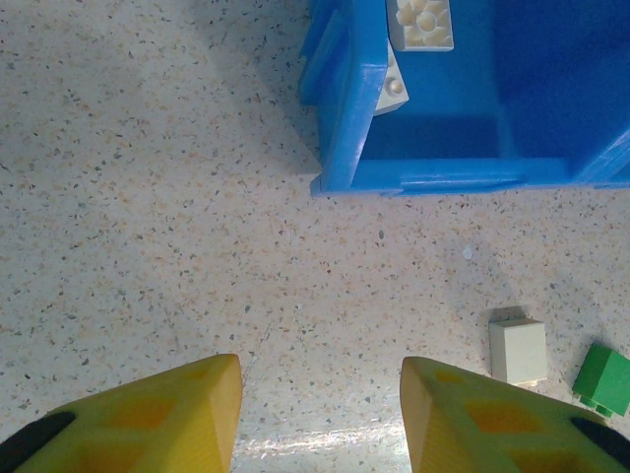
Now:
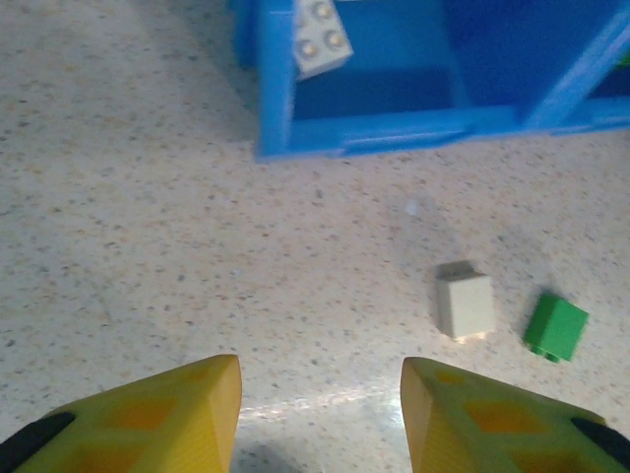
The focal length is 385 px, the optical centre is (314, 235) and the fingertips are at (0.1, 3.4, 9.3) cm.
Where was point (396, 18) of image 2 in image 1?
[446, 70]
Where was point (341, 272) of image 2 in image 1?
[397, 311]
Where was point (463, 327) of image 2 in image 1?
[514, 373]
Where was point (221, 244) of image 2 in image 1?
[287, 278]
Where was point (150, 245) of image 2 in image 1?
[221, 275]
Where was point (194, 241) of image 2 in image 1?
[262, 274]
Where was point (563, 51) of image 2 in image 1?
[615, 111]
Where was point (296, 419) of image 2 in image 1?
[347, 457]
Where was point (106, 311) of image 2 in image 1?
[175, 337]
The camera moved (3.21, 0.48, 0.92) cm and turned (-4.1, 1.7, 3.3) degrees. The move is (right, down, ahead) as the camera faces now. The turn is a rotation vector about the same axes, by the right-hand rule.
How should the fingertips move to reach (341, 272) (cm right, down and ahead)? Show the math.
Same point in image 1: (397, 311)
Lens distortion: small
Corrected for the turn = (397, 311) rotated by (4.1, -1.7, -3.3) degrees = (388, 278)
Disparity in x = 388 − 341 = 47 px
Pixels from centre = 388 − 314 = 74 px
Depth = (focal length × move right − pixels from centre × move ahead) ÷ disparity = (385 × 3.21 − 74 × 0.92) ÷ 47 = (1235.85 − 68.08) ÷ 47 = 1167.77 ÷ 47 = 24.8 cm
Right of the camera = (x − centre x) × depth ÷ focal length = (341 − 314) × 24.8 ÷ 385 = 1.7 cm
Down from the camera = (y − centre y) × depth ÷ focal length = (272 − 235) × 24.8 ÷ 385 = 2.4 cm
From the fingertips = (right, down, depth) − fingertips = (1.7, 2.4, 24.8) − (0.1, 3.4, 9.3) = (1.6, -1.0, 15.5) cm
Between the fingers? no
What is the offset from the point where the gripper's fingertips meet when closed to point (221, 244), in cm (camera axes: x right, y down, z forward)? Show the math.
Same point in image 1: (287, 278)
Lens distortion: small
Corrected for the turn = (287, 278) rotated by (4.1, -1.7, -3.3) degrees = (277, 252)
Disparity in x = 277 − 221 = 56 px
Pixels from centre = 277 − 314 = -37 px
Depth = (focal length × move right − pixels from centre × move ahead) ÷ disparity = (385 × 3.21 − (-37) × 0.92) ÷ 56 = (1235.85 − (-34.04)) ÷ 56 = 1269.89 ÷ 56 = 22.7 cm
Right of the camera = (x − centre x) × depth ÷ focal length = (221 − 314) × 22.7 ÷ 385 = -5.5 cm
Down from the camera = (y − centre y) × depth ÷ focal length = (244 − 235) × 22.7 ÷ 385 = 0.5 cm
From the fingertips = (right, down, depth) − fingertips = (-5.5, 0.5, 22.7) − (0.1, 3.4, 9.3) = (-5.6, -2.9, 13.4) cm
Between the fingers? no
